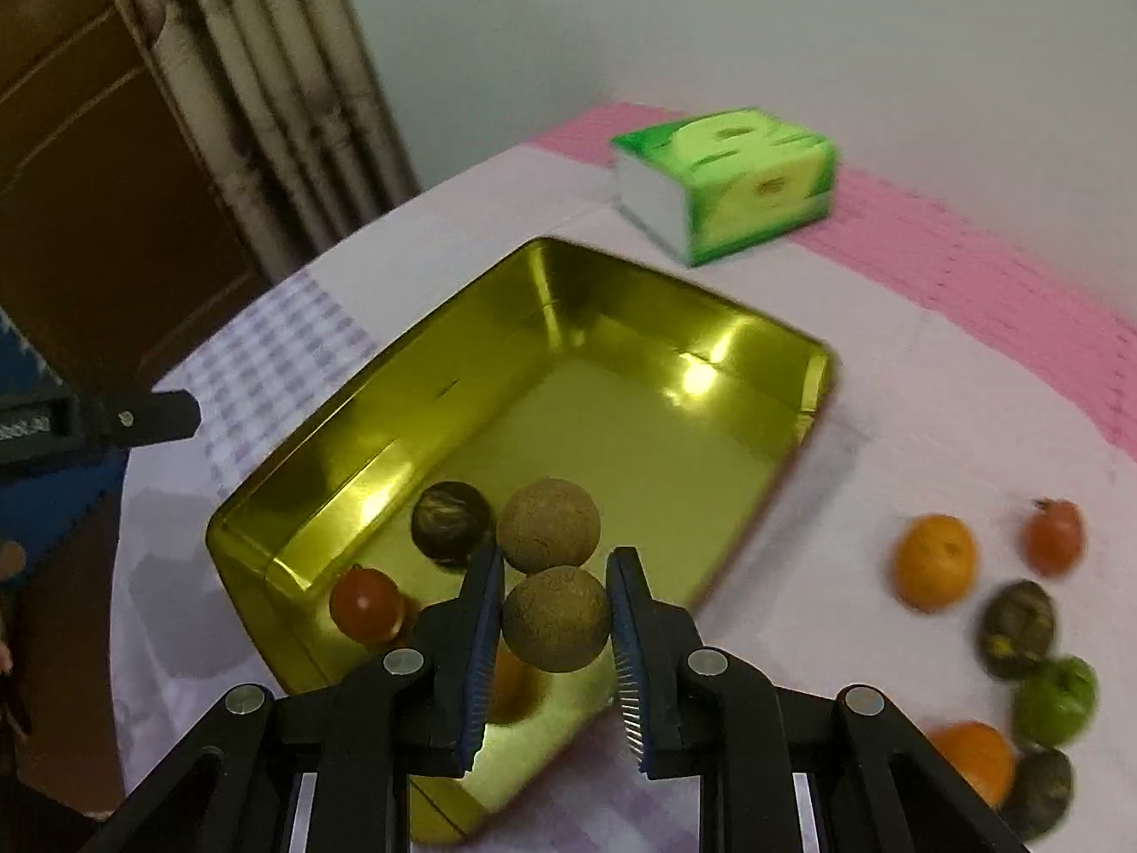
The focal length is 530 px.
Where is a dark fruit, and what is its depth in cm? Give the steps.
Location: (452, 518)
Endpoints: (422, 552), (479, 492)
Apparent size = sqrt((479 - 422)**2 + (552 - 492)**2) = 83 px
Real size ~ 3.5 cm
Distance from the camera = focal length * real size / apparent size = 530 * 3.5 / 83 = 22.3 cm
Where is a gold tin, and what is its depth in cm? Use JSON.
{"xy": [580, 364], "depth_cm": 27.7}
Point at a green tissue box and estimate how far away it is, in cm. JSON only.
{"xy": [722, 182], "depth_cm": 27.5}
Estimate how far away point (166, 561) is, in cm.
24.7
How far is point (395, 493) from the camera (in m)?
0.249
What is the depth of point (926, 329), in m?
0.251
